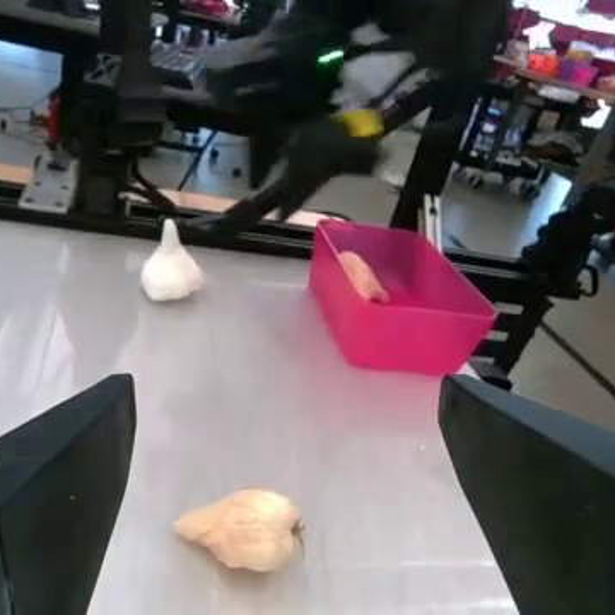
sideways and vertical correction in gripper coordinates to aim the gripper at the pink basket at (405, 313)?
The gripper should go 5 in right and 4 in down.
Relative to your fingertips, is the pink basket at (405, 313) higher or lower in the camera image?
In the camera image, the pink basket at (405, 313) appears higher than the fingertips.
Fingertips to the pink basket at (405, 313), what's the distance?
I'd put it at 14 in.
